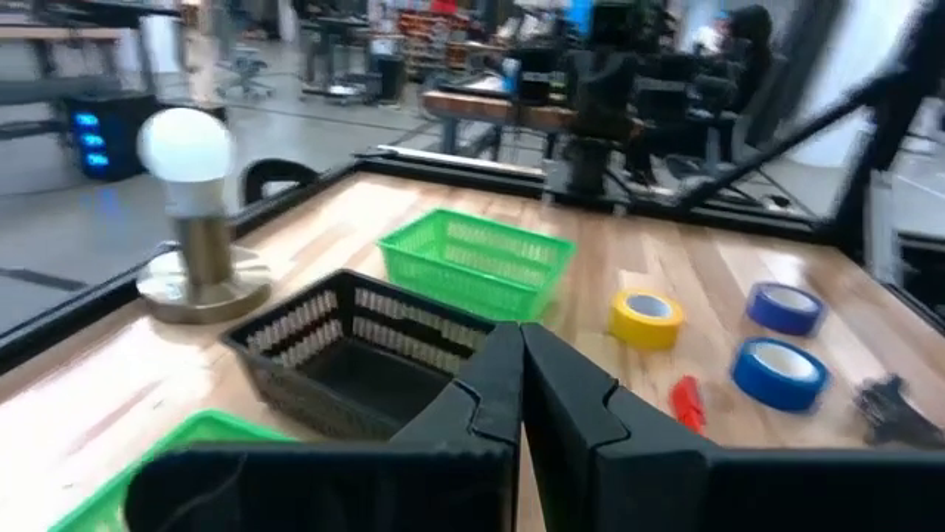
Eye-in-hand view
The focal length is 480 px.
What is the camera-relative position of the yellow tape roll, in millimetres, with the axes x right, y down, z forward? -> 155, 39, 438
